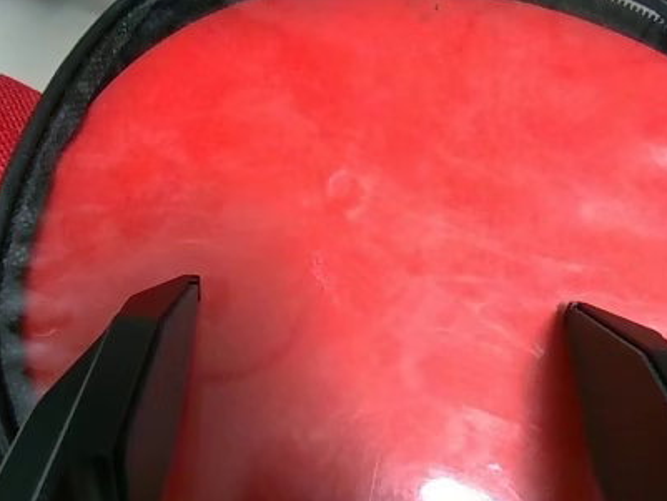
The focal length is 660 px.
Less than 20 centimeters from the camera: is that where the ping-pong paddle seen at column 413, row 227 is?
yep
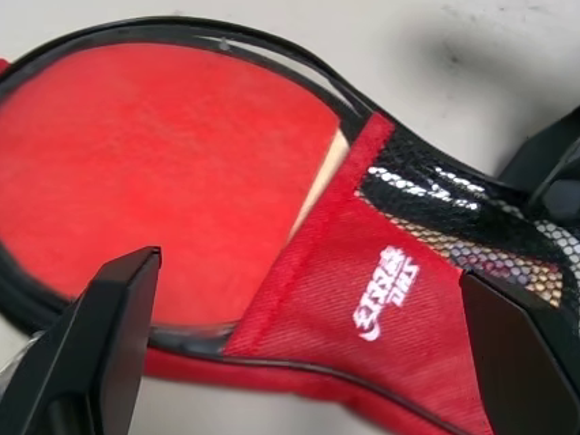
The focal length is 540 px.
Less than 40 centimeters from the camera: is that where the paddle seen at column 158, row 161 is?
yep
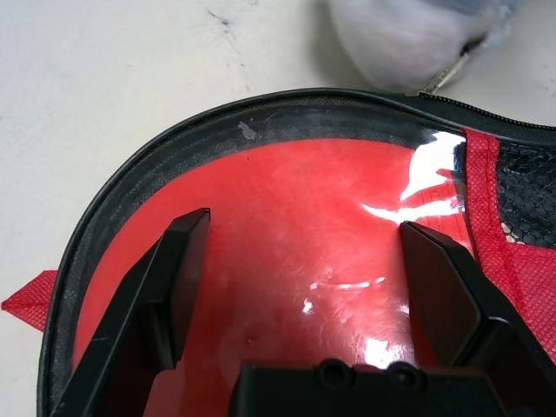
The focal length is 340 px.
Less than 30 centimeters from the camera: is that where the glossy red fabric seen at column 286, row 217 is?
yep
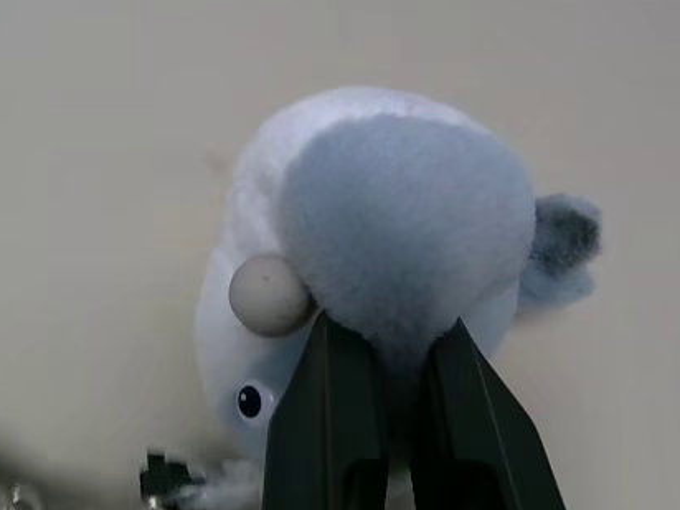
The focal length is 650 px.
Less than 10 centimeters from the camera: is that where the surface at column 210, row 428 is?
nope
